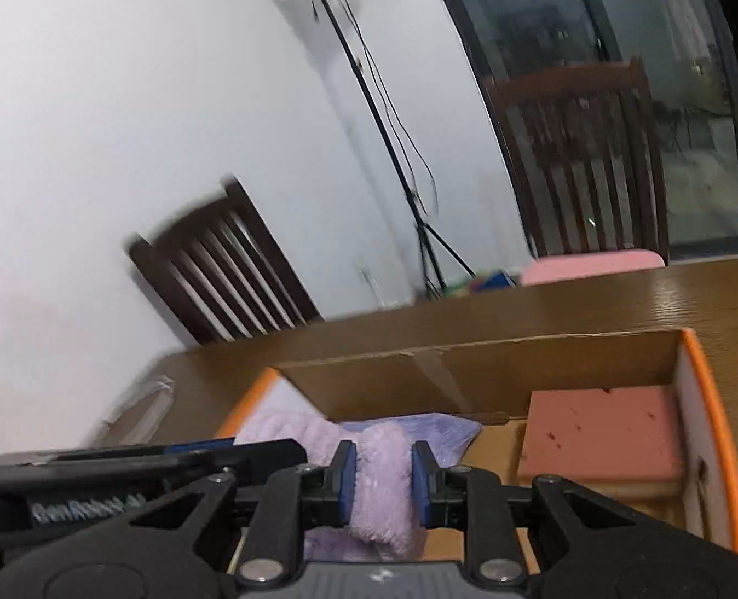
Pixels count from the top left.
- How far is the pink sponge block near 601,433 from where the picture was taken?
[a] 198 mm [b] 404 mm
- a
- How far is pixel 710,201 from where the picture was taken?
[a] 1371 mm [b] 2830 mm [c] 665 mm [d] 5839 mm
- a
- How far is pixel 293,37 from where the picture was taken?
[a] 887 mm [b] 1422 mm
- b
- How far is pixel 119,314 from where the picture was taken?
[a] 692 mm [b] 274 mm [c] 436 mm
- a
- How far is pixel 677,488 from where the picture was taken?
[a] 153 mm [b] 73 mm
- a
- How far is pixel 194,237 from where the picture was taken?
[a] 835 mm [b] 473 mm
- a
